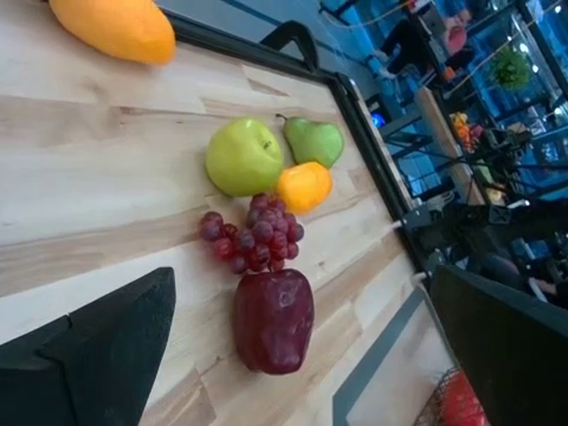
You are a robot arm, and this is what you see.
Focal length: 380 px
Tell me whether the red fruit at (292,247) needs to go down or up in the image to reach the green pear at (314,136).
A: up
B: down

A

How far should the green pear at (314,136) move left/right, up/down and forward/back, in the camera's frame, to reach where the green apple at (245,155) is?
A: right by 82 mm, up by 50 mm and back by 152 mm
B: left by 82 mm, down by 50 mm and back by 152 mm
C: left by 82 mm, up by 50 mm and back by 152 mm
D: right by 82 mm, down by 50 mm and back by 152 mm

B

which way vertically in the image should the gripper go to back away from the dark maroon apple at (273,309), down or up?
A: up
B: down

A

The green pear stays put; to reach it, must the dark maroon apple at (273,309) move farther from the camera or closer to it?
A: closer
B: farther

B

